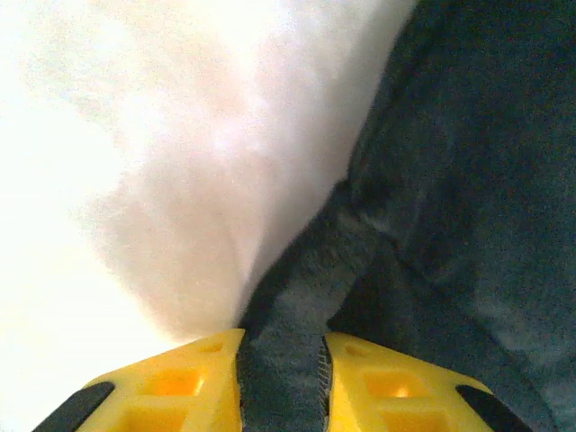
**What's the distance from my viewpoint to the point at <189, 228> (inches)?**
about 3.4 in

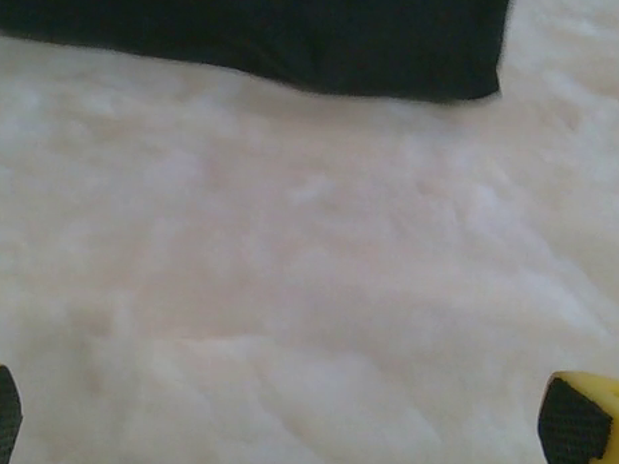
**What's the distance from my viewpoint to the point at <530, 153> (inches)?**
about 8.3 in

